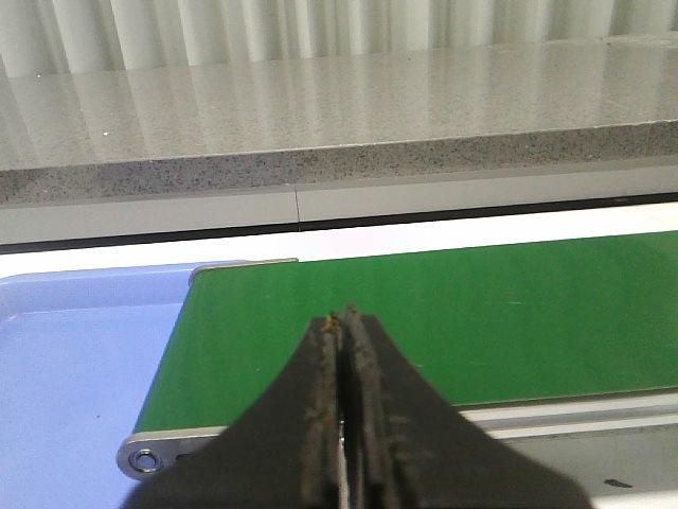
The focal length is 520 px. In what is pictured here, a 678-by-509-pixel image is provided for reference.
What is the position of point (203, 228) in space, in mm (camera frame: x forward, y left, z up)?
(575, 150, 3)

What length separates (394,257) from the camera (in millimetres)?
377

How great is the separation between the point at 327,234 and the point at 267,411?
479 millimetres

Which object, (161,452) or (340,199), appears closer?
(161,452)

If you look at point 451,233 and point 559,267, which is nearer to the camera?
point 559,267

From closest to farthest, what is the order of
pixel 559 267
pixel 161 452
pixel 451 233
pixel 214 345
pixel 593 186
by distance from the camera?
pixel 161 452
pixel 214 345
pixel 559 267
pixel 451 233
pixel 593 186

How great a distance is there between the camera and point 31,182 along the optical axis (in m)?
0.534

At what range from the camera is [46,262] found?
0.545 m

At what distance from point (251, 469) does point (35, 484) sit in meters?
0.315

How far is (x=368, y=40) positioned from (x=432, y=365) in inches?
35.03

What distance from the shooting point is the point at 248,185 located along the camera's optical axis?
0.547 metres

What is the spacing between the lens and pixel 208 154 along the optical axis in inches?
20.98

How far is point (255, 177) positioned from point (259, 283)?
21.0 cm

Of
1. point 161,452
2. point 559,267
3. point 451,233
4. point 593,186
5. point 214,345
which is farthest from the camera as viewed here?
point 593,186

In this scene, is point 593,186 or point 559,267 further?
point 593,186

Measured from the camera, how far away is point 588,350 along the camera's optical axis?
0.908ft

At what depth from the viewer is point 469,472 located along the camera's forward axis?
0.061 metres

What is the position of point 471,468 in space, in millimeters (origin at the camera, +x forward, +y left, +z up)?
(63, -16, -28)

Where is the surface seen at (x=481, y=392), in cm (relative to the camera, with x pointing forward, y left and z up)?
(25.6, -6.9, -7.9)

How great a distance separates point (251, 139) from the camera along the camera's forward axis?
0.571 metres

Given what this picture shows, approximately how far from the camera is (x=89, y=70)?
3.332 ft

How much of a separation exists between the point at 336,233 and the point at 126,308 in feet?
0.715

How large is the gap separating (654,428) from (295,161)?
0.383 metres
